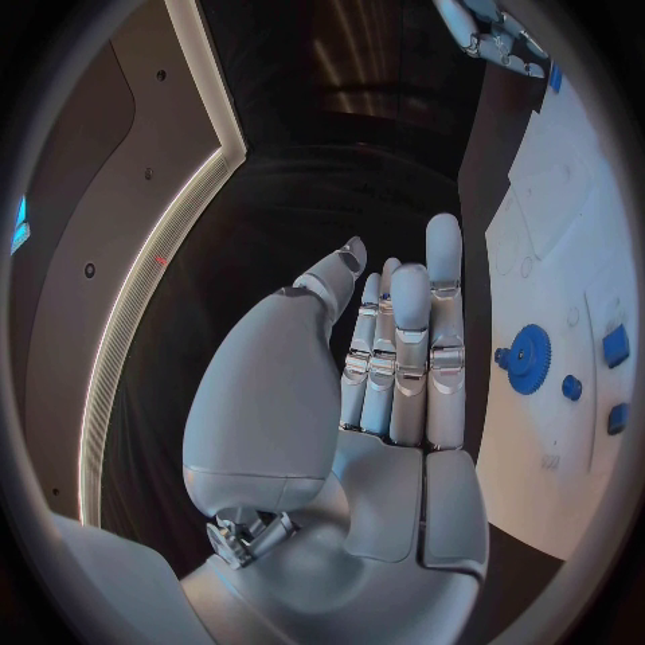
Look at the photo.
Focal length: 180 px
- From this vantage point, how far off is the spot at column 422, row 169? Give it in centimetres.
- approx. 85.9cm
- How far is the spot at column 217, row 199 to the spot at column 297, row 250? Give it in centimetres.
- approx. 86.4cm
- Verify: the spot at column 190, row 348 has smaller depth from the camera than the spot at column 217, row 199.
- yes
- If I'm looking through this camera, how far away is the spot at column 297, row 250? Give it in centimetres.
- approx. 79.9cm
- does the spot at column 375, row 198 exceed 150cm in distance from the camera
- no
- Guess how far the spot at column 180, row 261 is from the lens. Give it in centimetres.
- approx. 93.3cm
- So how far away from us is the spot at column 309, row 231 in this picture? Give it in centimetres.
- approx. 82.4cm
